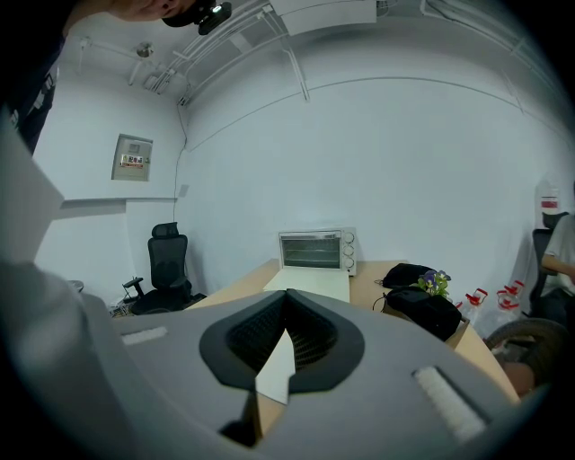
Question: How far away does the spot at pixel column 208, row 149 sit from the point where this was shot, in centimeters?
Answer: 131.7 cm

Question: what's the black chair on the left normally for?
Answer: Sitting at a desk

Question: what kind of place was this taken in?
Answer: It's an indoor room with plain white walls and exposed pipes near the ceiling.

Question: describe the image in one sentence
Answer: A fisheye view past a grey gripper shows a wooden table with a white toaster oven, black items and some flowers, with office chairs and people at the edges of a white room.

